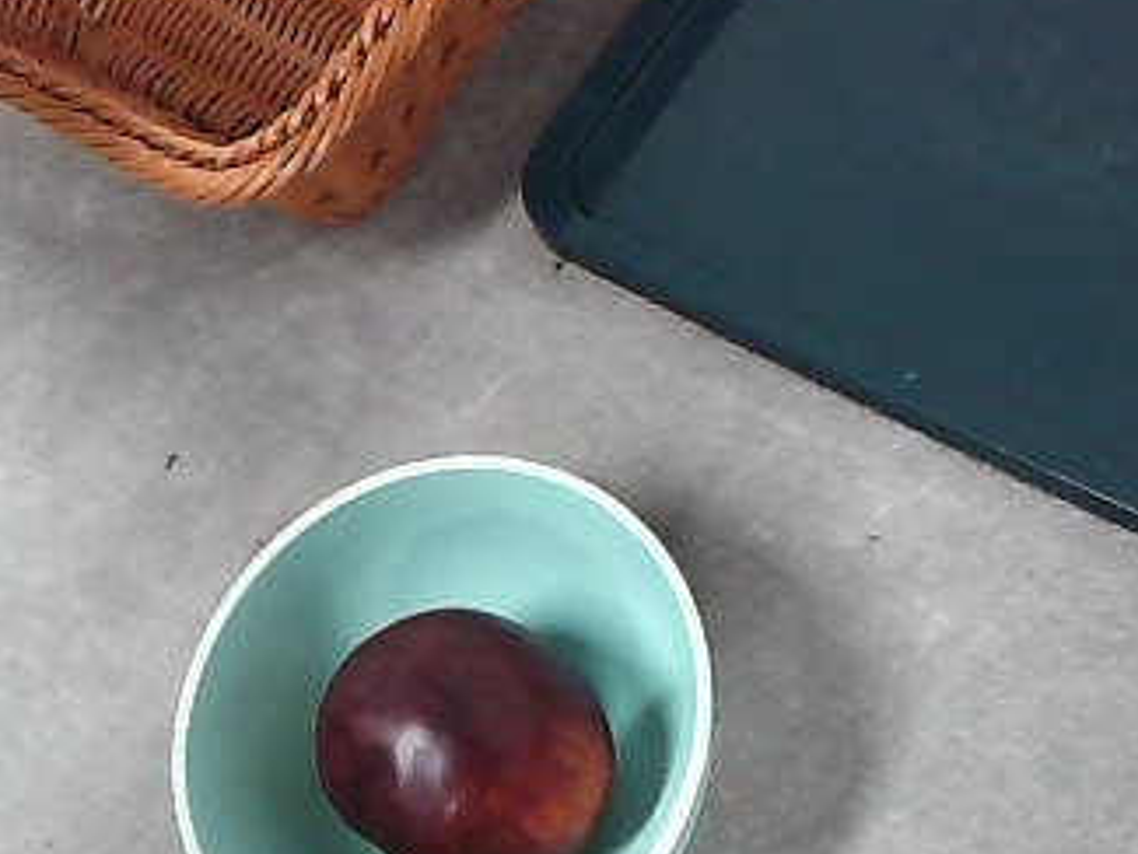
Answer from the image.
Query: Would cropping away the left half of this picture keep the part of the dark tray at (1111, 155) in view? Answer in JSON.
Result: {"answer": "yes"}
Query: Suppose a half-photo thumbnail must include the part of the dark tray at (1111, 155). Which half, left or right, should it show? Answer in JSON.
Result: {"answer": "right"}
